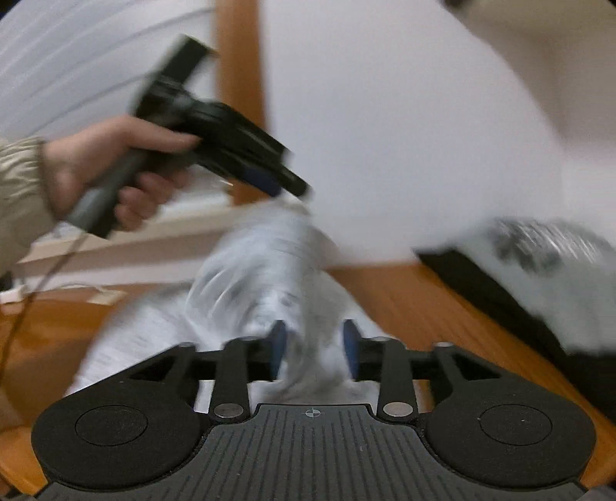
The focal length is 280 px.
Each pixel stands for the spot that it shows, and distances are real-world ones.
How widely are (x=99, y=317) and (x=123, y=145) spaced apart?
0.293 meters

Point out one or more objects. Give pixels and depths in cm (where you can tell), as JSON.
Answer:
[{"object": "white garment", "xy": [262, 278]}, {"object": "thin cable", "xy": [35, 293]}, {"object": "wooden floor", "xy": [431, 305], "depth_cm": 30.6}]

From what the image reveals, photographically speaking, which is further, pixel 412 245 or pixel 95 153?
pixel 412 245

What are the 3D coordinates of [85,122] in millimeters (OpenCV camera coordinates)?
(-510, -305, 439)

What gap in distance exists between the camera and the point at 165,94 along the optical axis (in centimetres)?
17.8

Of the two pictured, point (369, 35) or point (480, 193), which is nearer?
point (369, 35)

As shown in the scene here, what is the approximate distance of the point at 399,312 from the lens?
0.987 feet

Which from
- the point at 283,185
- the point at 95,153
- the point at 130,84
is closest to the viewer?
the point at 95,153

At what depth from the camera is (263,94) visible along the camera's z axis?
1.250ft

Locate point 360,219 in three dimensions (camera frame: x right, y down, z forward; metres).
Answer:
(0.072, -0.063, 0.447)

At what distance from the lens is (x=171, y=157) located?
0.660ft

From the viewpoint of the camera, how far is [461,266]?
1.209 ft

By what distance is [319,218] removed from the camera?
445 mm

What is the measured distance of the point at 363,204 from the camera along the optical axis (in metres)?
0.440

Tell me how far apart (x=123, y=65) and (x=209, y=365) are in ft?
2.171

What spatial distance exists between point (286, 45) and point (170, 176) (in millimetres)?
315

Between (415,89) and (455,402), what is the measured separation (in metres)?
0.469

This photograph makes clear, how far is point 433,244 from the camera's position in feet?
1.507
